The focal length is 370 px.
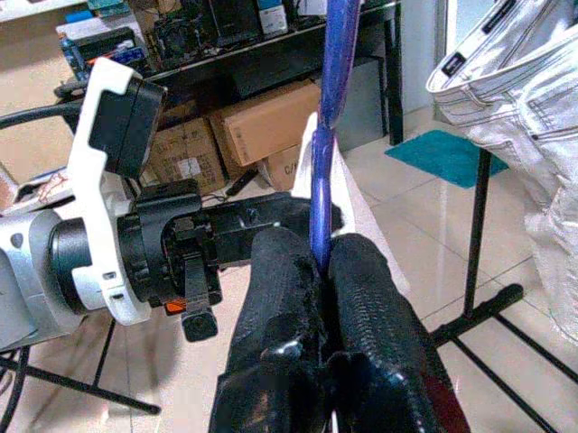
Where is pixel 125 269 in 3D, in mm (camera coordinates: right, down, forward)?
(-71, 26, 160)

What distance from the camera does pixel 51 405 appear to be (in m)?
1.002

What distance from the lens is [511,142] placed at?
496mm

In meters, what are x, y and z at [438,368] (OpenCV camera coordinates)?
(0.025, 0.027, 0.061)

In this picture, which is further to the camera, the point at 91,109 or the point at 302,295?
the point at 91,109

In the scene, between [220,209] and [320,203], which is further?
[220,209]

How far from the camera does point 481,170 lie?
62.4 centimetres

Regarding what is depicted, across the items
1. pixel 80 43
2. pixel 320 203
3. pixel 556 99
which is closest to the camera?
pixel 320 203

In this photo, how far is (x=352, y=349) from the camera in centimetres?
6.0

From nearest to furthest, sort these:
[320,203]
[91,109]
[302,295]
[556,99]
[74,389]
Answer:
[302,295], [320,203], [91,109], [556,99], [74,389]

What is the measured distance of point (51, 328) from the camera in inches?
6.28

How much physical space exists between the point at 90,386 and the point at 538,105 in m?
1.005

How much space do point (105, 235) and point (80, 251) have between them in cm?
1.9

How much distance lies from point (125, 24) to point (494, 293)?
1401mm

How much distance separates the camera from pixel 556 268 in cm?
54.1

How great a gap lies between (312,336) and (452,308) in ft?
3.433

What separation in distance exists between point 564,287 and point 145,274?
0.603m

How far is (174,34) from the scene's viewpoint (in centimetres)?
125.4

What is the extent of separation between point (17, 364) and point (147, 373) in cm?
31.6

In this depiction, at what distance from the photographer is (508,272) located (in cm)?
103.7

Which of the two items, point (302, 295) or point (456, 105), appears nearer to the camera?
point (302, 295)

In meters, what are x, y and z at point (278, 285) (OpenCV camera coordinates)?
(-0.002, 0.014, 0.068)

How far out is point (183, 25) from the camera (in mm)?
1249
